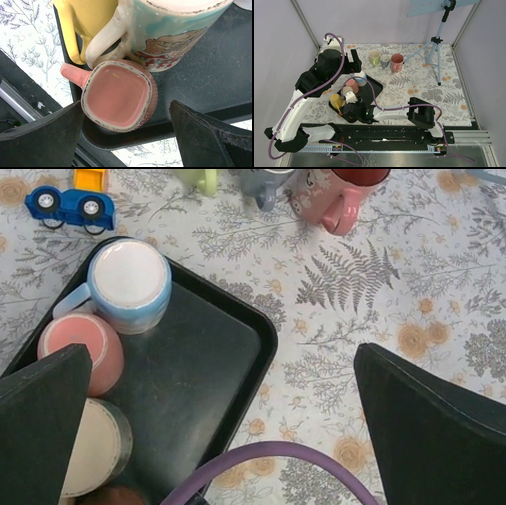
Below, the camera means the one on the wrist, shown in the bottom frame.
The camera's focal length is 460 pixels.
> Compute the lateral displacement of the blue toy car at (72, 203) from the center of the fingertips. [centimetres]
left 17.2 cm
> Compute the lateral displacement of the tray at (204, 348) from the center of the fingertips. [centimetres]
left 3.1 cm
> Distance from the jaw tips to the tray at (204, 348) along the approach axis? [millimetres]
210 mm
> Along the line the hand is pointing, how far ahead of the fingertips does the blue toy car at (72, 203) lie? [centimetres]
31.0 cm
